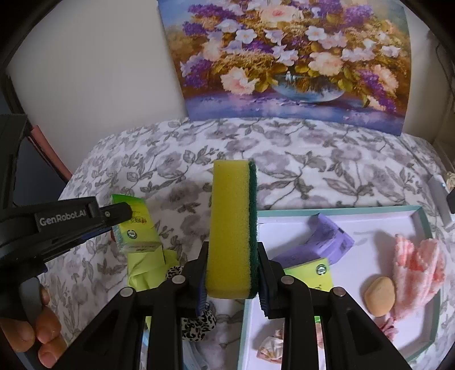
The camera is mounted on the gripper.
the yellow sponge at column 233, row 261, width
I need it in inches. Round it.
Approximately 1 in.
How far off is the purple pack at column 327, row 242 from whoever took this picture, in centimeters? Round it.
Approximately 17 cm.
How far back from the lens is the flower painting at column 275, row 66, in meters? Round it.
Approximately 0.29 m.
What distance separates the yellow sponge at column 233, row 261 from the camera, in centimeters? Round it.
Approximately 9 cm.
